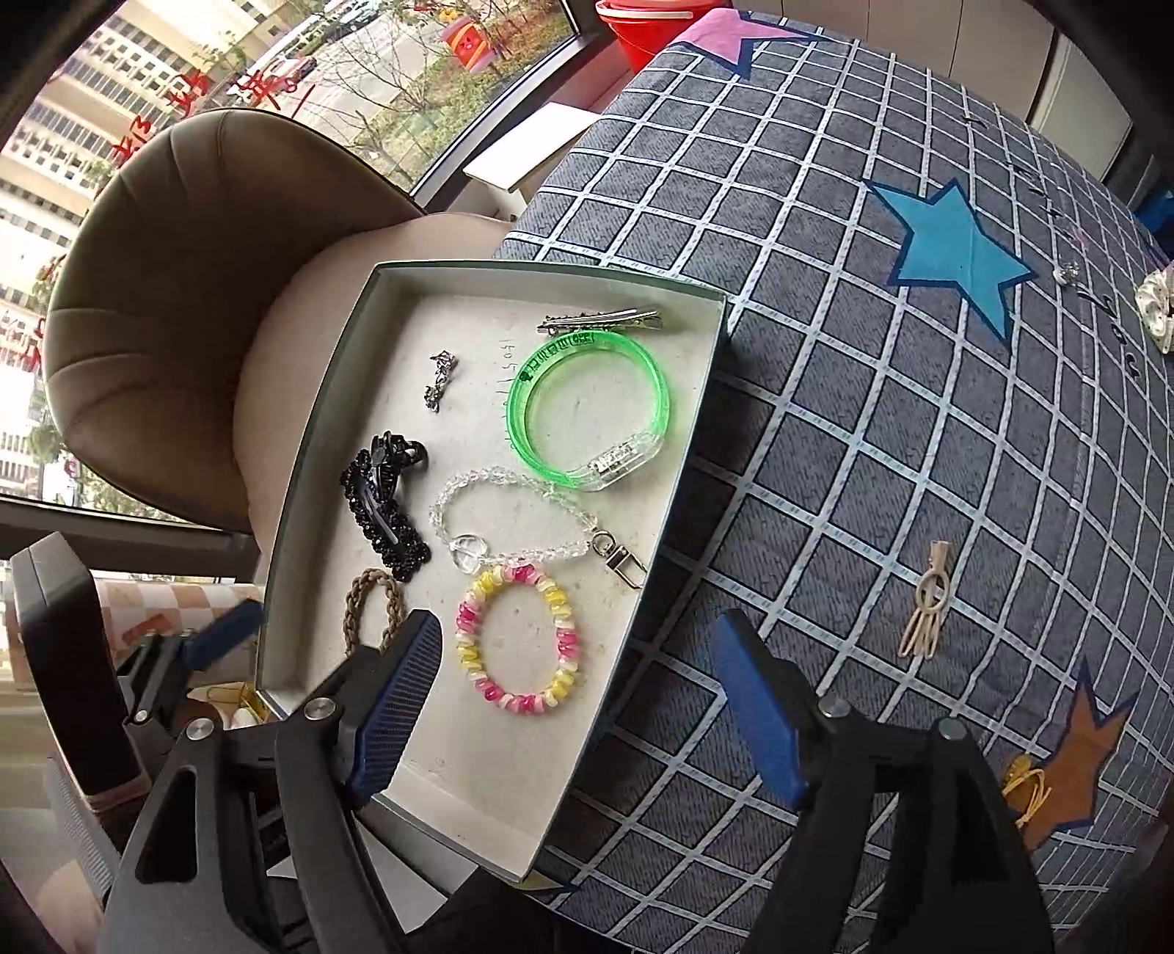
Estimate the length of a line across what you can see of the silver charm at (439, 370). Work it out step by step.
Real span ~ 3.3 cm
Edge pixels: (425, 406), (448, 351)
Apparent span = sqrt((448 - 425)**2 + (406 - 351)**2) = 60 px
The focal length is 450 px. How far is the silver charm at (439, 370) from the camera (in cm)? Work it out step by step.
Depth = focal length * real span / apparent span = 450 * 3.3 / 60 = 24.8 cm
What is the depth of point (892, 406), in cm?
17.4
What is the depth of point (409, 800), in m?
0.200
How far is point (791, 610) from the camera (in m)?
0.180
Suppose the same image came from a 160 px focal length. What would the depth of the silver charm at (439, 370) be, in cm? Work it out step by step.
Depth = focal length * real span / apparent span = 160 * 3.3 / 60 = 8.8 cm
